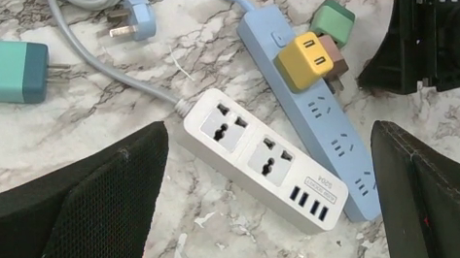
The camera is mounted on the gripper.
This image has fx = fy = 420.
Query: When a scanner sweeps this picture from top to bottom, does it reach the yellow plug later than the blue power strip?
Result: No
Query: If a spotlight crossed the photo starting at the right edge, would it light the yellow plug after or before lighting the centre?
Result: Before
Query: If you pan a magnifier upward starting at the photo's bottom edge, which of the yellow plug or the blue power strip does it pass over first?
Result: The blue power strip
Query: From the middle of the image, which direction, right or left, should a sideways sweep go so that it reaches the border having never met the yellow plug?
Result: Left
